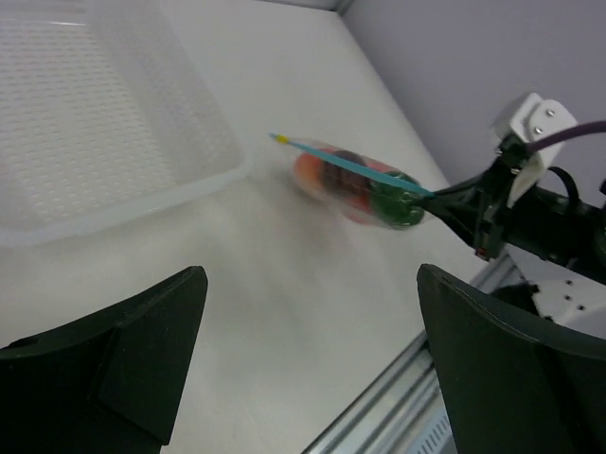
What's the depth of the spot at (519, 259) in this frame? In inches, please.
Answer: 33.2 inches
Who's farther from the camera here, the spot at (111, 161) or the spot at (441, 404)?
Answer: the spot at (441, 404)
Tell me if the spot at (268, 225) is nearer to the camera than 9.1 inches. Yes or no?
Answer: no
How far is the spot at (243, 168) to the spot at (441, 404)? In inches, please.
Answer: 17.5 inches
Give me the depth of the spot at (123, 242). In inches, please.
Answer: 15.6 inches
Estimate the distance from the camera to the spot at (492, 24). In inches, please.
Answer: 28.5 inches
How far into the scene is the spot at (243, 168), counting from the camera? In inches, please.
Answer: 15.7 inches
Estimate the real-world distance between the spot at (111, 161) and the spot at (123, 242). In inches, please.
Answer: 4.0 inches
